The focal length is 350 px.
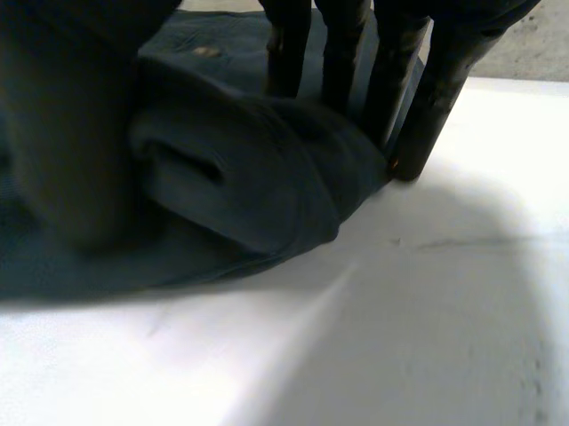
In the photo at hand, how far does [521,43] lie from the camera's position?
48.4 cm

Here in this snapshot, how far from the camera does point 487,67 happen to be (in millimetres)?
516

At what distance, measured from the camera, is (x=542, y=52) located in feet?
1.559
